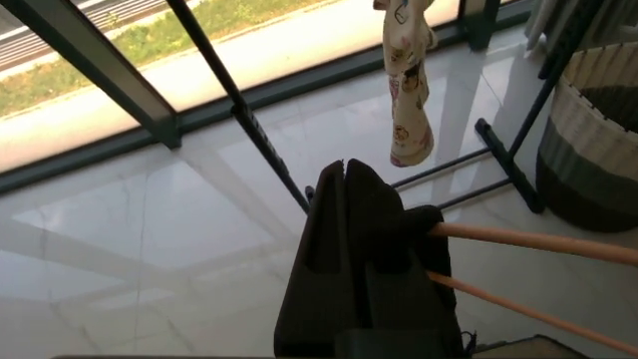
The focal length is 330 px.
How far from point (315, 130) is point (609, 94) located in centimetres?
90.5

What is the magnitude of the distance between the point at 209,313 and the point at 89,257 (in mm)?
516

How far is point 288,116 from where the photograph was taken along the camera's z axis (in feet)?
4.336

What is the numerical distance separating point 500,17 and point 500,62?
195 mm

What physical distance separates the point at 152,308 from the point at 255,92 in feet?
2.839

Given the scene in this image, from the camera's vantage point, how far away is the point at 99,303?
1109 millimetres

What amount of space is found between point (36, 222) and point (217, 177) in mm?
750

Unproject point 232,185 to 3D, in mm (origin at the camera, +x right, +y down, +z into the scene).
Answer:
(-326, 21, 1236)

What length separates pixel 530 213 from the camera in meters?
1.065

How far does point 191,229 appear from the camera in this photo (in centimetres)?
118.4

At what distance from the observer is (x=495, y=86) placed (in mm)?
1252

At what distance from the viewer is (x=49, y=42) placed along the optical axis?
87.6 centimetres

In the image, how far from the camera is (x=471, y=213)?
1092 millimetres

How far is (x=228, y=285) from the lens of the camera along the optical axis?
3.573 ft

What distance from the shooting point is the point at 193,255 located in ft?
3.757

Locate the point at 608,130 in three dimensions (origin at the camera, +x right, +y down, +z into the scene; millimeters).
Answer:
(640, -108, 721)

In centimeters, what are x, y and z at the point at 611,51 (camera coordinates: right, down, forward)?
(72.9, -31.9, 81.7)

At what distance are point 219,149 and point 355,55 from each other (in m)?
0.672
